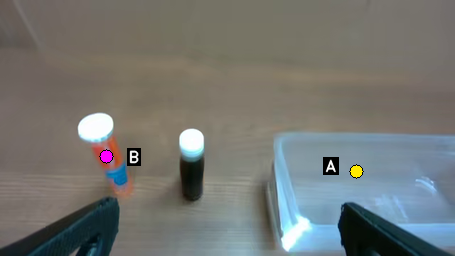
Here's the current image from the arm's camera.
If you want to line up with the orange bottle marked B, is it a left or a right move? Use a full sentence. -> From the hand's current position, the orange bottle marked B is to the left.
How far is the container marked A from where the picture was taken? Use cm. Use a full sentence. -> The container marked A sits 39 centimeters from the camera.
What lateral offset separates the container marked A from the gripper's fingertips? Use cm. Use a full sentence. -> The off-center distance of the container marked A from the gripper centerline is 21 centimeters to the right.
